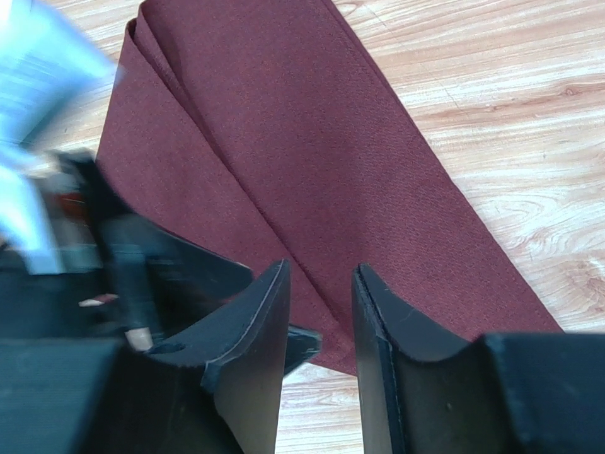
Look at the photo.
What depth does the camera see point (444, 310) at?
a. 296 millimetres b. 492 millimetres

a.

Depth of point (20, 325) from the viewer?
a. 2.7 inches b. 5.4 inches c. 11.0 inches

b.

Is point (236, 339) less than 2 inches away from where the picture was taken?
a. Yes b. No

b.

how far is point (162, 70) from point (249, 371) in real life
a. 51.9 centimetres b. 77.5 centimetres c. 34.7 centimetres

c.

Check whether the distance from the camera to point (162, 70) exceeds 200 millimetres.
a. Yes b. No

a.

